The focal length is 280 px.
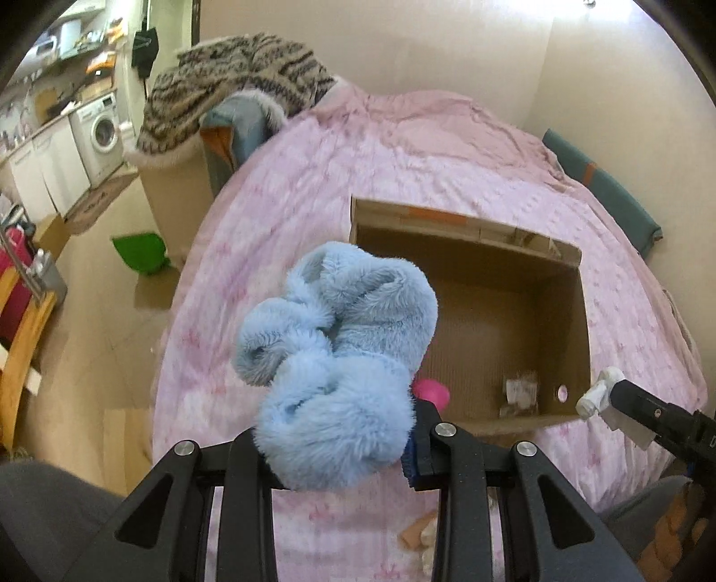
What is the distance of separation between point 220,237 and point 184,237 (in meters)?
0.61

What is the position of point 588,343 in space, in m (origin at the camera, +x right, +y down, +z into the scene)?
(0.270, 0.045, 0.232)

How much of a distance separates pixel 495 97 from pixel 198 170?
175.5cm

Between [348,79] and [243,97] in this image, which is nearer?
[243,97]

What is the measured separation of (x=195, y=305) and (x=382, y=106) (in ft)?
4.47

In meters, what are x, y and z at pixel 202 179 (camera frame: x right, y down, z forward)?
(-0.406, -0.334, 0.600)

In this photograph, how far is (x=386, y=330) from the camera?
94 mm

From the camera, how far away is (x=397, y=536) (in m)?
0.20

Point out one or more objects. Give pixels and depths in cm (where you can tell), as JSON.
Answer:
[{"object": "pink bedspread", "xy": [313, 188], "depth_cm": 51.0}, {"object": "box", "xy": [560, 269], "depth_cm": 27.2}, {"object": "fluffy blue sock", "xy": [340, 358], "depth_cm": 8.7}, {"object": "white sock", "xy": [598, 396]}]

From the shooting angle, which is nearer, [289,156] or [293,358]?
[293,358]

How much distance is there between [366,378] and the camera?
7.7 cm

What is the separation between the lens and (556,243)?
0.31m

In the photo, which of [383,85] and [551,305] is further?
[383,85]

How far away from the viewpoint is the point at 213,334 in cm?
32.1

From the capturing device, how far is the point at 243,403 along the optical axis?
270mm

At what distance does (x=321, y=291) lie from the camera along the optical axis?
0.339 feet

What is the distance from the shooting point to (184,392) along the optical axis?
28.1 cm

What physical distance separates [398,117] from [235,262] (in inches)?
47.25
